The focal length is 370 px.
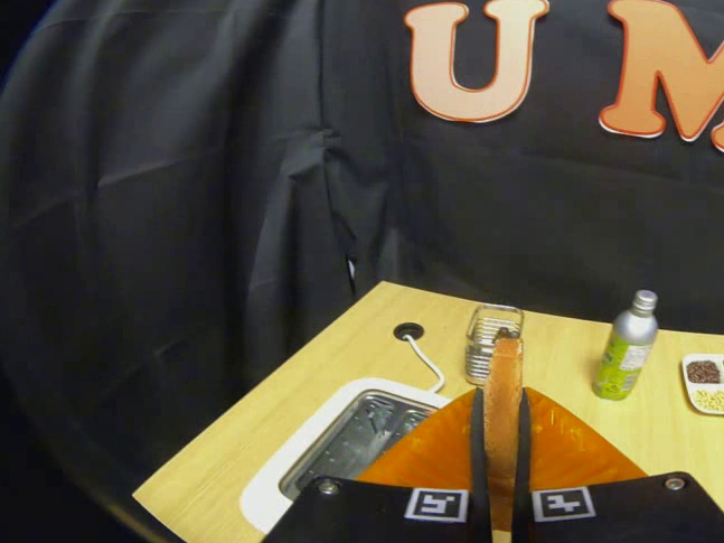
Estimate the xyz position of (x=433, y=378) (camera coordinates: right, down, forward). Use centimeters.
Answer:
(9.8, 18.8, 53.3)

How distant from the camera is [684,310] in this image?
1.758 feet

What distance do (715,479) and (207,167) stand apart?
1065 mm

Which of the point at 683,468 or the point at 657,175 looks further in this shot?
the point at 657,175

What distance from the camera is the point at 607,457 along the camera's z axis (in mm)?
74

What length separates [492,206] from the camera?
2.467 ft

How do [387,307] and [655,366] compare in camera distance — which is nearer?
[655,366]

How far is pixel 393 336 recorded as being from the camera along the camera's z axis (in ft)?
2.14

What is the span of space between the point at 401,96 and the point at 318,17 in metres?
0.38

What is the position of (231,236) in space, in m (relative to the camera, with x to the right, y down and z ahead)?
(-0.319, -0.083, 0.834)

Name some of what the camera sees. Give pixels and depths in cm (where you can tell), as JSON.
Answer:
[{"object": "green label", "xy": [627, 348], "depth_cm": 36.0}, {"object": "counter", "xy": [302, 384], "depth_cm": 55.5}, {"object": "metal well", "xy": [353, 438], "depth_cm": 29.2}, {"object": "white cable", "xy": [429, 363]}, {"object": "small wire basket", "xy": [486, 336]}]

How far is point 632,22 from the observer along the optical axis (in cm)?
35.9

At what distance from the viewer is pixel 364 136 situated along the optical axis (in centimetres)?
91.8

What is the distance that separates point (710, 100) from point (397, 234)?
34.26 inches

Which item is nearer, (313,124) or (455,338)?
(455,338)

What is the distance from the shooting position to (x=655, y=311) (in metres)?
0.58

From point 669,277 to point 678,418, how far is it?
1.178ft

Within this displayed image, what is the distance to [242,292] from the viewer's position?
89.3 centimetres
